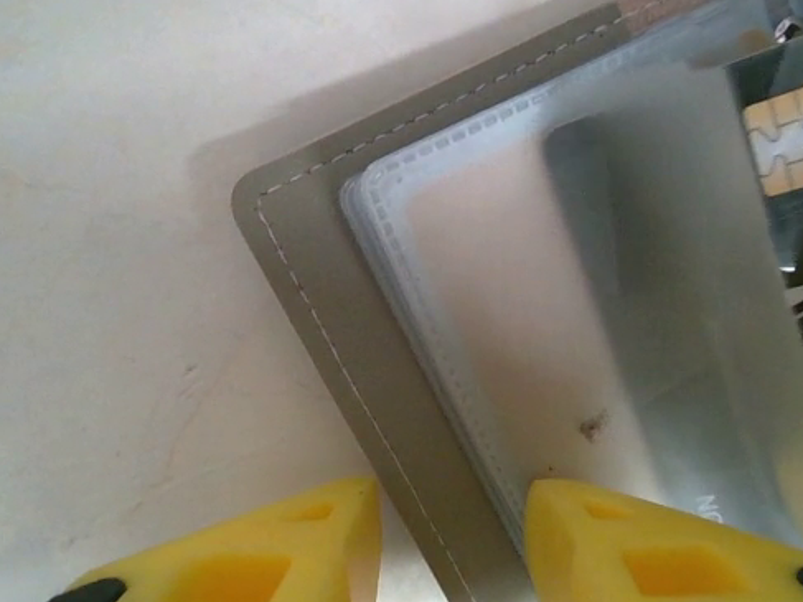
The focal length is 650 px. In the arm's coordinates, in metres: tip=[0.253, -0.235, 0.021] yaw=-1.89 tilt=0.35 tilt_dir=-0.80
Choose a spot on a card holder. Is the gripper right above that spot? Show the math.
Card holder: at (309, 284)
Where the gripper would land: (459, 506)
Error right in the image ~ -0.020 m
Error up in the image ~ 0.033 m
Image right, in the arm's axes = (cos(yaw), sin(yaw)) = (cos(-1.89), sin(-1.89)) = (-0.314, -0.949)
Image up, in the arm's axes = (-sin(yaw), cos(yaw)) = (0.949, -0.314)
Move = error right * image right + error up * image up = -0.020 * (-0.314, -0.949) + 0.033 * (0.949, -0.314) = (0.038, 0.009) m
Goal = tip + move = (0.253, -0.235) + (0.038, 0.009) = (0.291, -0.226) m
Length of the move = sqrt(0.038**2 + 0.009**2) = 0.039 m
Lined up (within 0.02 m)? 0.039 >= 0.02, so no
